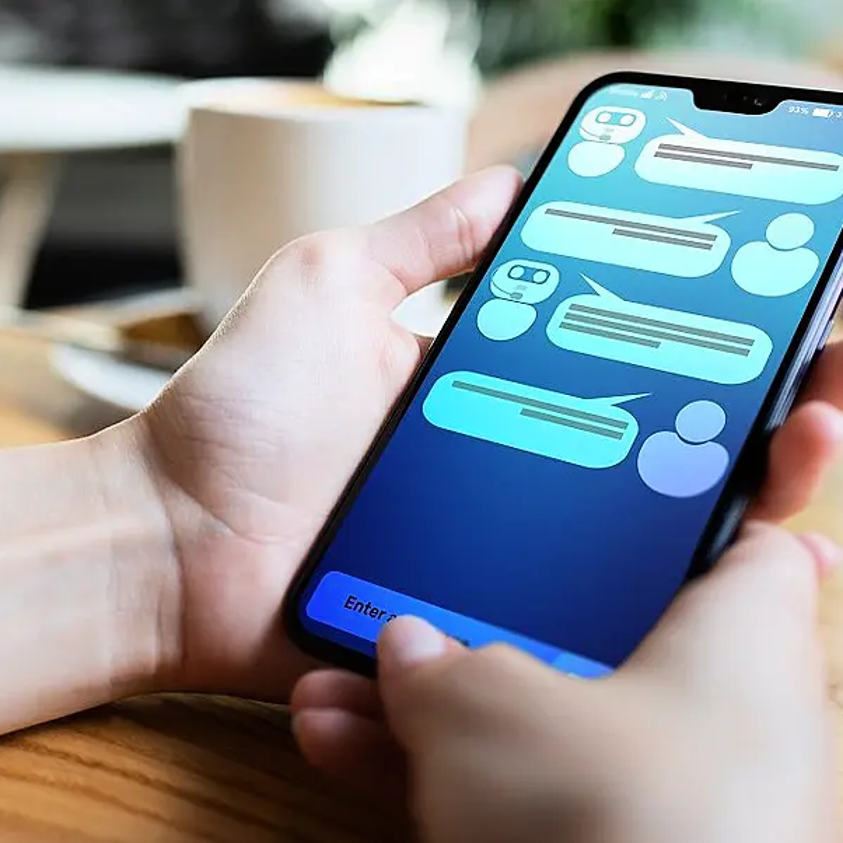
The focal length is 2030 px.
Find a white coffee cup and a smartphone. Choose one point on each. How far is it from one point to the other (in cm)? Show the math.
White coffee cup: pixel (300, 178), depth ≈ 56.6 cm
Smartphone: pixel (608, 373), depth ≈ 45.1 cm
Gap in the image plane ≈ 8.8 cm
Depth gap = 56.6 - 45.1 = 11.5 cm
Total distance = √(gap in the image plane² + depth gap²) = √(8.8² + 11.5²) = 14.5 cm
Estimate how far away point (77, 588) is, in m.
0.45
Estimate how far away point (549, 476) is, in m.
0.44
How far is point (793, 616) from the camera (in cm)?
38.8
